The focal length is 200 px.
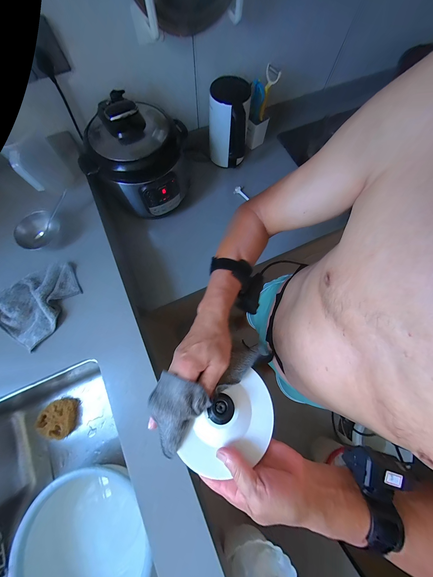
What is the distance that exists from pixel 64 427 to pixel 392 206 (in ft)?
2.855

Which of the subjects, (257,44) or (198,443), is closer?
(198,443)

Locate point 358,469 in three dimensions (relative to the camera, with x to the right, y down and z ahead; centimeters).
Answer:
(17.1, 21.8, 24.3)

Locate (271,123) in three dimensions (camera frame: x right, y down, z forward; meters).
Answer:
(0.271, -0.812, 0.992)

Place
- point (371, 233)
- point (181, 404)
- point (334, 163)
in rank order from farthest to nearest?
1. point (181, 404)
2. point (334, 163)
3. point (371, 233)

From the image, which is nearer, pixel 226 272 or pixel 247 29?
pixel 226 272

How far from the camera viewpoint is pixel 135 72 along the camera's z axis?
64.6cm

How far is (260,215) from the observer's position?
341 millimetres

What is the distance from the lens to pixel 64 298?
1.639 ft

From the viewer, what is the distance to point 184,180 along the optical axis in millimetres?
739

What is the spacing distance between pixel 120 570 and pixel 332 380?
73.5 centimetres

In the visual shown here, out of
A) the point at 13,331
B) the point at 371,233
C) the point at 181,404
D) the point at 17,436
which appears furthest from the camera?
the point at 17,436

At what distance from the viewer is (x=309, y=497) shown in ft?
0.737

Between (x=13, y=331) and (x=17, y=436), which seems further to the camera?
(x=17, y=436)

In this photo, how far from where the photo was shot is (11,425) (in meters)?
0.584

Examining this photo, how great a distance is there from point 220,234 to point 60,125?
620 mm

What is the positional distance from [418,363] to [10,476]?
3.058 feet

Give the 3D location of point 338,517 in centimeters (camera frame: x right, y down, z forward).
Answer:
(13.7, 25.7, 22.6)

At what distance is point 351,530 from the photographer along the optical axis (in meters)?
0.227

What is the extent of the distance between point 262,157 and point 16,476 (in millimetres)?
1347

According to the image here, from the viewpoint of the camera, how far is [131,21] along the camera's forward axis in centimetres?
52.6

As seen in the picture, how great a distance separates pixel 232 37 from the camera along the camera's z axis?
26.89 inches

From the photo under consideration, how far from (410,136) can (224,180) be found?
2.277 feet
